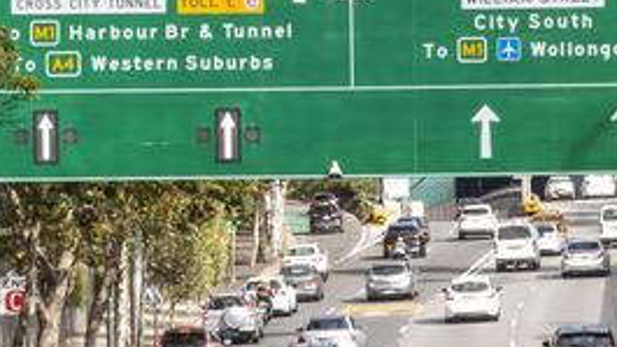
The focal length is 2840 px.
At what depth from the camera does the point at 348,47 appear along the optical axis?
44.2 m

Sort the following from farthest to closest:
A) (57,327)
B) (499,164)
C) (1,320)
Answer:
(1,320) > (57,327) > (499,164)

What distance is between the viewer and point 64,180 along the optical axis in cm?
4454

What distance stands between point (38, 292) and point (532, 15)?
2636 cm

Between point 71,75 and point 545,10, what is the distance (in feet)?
24.4

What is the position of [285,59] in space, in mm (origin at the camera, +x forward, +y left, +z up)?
(44214, 363, 1777)

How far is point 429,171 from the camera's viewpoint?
144ft

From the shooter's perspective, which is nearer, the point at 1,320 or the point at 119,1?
the point at 119,1

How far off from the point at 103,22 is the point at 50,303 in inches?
687

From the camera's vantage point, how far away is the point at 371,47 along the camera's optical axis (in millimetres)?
44246

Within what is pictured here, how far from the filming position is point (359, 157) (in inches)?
1743

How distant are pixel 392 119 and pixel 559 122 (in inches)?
103

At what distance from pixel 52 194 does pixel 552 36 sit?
11.6m

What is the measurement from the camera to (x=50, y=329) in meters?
61.3

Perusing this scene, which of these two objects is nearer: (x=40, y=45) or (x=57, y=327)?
(x=40, y=45)

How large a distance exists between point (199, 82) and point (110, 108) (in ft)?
4.72

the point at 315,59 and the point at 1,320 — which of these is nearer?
the point at 315,59

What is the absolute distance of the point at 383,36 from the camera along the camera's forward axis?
44.2 meters

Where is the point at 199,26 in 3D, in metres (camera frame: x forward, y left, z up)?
(44.03, 1.70, 2.28)

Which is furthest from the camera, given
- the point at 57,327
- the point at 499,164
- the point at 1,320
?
the point at 1,320

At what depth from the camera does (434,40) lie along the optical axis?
4415 centimetres

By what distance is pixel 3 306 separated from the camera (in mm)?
55492

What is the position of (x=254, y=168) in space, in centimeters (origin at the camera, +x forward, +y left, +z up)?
(4424, 83, 7)
